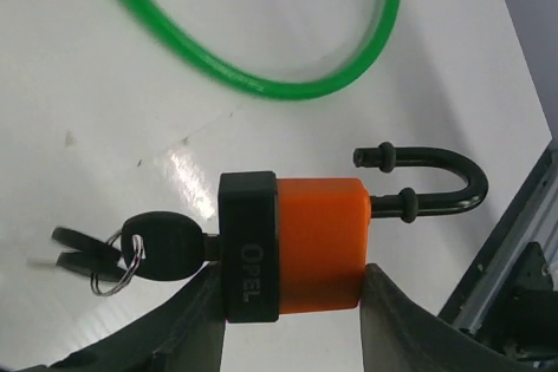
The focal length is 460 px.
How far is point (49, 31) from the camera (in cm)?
21.9
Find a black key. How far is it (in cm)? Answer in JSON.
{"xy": [101, 266], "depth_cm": 14.0}
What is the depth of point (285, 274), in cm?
12.9
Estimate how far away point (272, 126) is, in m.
0.30
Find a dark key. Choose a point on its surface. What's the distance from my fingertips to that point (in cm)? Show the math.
Where the fingertips would meet: pixel (292, 270), depth ≈ 14.9 cm
Dark key: pixel (174, 239), depth ≈ 12.8 cm
Forward = object depth − fingertip depth = 12.8 − 14.9 = -2.1 cm
Right of the fingertips ≈ -3.3 cm
Down from the fingertips ≈ -1.1 cm
Total distance = √(forward² + right² + down²) = √((-2.1)² + (-3.3)² + (-1.1)²) = 4.1 cm
